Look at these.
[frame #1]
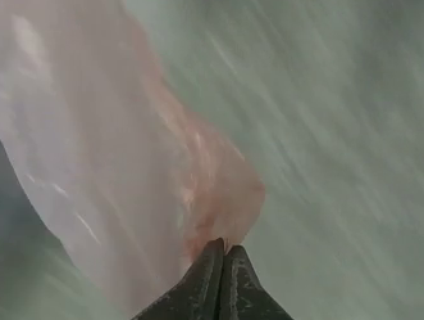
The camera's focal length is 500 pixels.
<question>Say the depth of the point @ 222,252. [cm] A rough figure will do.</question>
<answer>14 centimeters</answer>
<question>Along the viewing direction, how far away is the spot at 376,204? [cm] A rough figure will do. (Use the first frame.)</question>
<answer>44 centimeters</answer>
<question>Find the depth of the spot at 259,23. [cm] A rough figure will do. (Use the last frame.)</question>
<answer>57 centimeters</answer>
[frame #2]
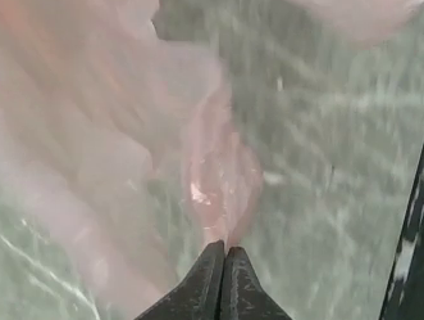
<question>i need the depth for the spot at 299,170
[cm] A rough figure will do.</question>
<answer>43 centimeters</answer>
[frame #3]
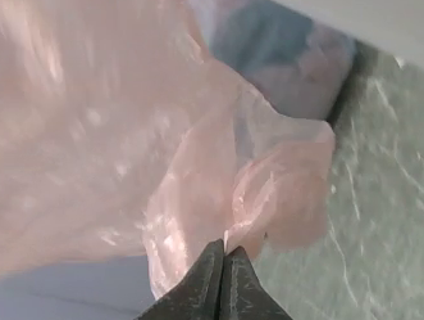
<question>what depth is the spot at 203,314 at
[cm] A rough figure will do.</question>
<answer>9 centimeters</answer>
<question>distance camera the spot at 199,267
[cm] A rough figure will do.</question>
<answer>12 centimeters</answer>
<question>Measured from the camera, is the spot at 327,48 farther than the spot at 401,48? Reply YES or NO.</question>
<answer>YES</answer>
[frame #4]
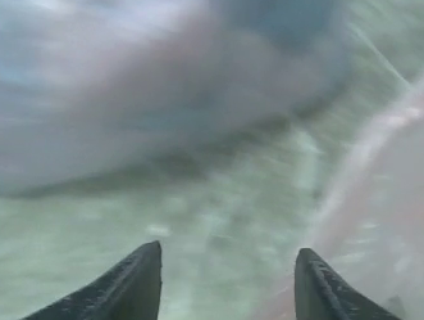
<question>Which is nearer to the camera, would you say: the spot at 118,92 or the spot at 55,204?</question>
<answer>The spot at 118,92</answer>
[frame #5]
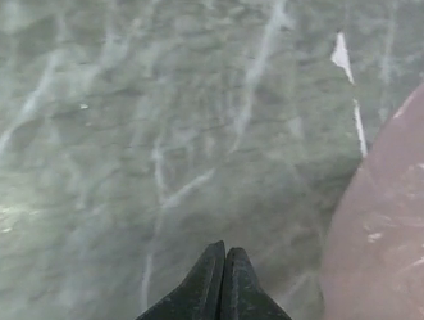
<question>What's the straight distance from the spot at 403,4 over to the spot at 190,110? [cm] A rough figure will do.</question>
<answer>14 centimeters</answer>
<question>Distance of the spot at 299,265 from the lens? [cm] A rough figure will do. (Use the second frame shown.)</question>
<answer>40 centimeters</answer>
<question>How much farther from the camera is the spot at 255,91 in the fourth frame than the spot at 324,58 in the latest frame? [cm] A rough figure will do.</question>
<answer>9 centimeters</answer>
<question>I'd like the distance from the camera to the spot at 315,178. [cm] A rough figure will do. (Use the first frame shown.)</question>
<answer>47 centimeters</answer>
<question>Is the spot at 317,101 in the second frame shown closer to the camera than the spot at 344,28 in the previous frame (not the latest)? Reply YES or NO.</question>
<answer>NO</answer>
